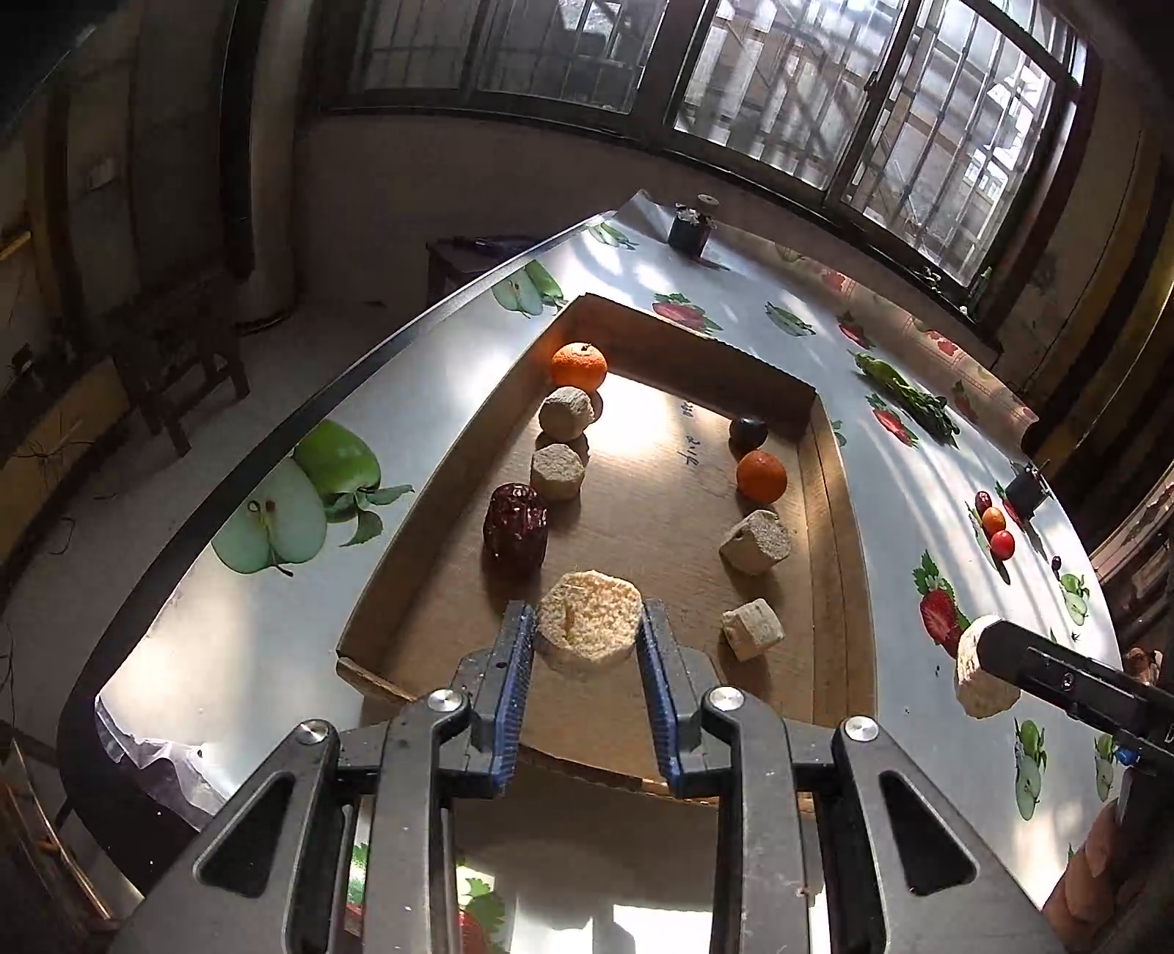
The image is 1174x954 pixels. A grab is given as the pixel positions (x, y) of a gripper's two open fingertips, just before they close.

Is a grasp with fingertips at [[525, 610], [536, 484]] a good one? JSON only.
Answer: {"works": false, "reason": "blocked"}

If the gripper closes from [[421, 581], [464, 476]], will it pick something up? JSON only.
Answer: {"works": false, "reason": "misses"}

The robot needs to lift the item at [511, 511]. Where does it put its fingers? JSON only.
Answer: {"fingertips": [[458, 542], [564, 536]]}

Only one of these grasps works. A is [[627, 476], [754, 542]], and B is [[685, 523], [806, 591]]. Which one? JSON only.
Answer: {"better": "B", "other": "finger_hits_object"}

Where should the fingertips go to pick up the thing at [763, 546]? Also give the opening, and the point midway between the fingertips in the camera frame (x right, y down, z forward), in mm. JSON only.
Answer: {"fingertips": [[732, 516], [770, 593]], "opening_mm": 50, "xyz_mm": [89, 32, 231]}

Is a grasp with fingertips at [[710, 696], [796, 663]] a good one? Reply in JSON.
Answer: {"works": false, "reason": "slips"}

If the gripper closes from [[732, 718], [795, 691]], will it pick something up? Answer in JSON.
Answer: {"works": false, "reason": "misses"}

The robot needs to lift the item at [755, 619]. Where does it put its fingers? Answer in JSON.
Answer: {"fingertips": [[728, 593], [761, 683]]}

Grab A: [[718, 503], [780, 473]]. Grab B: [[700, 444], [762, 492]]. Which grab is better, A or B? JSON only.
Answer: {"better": "A", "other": "finger_hits_object"}

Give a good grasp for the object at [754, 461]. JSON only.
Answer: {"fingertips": [[710, 453], [793, 528]]}

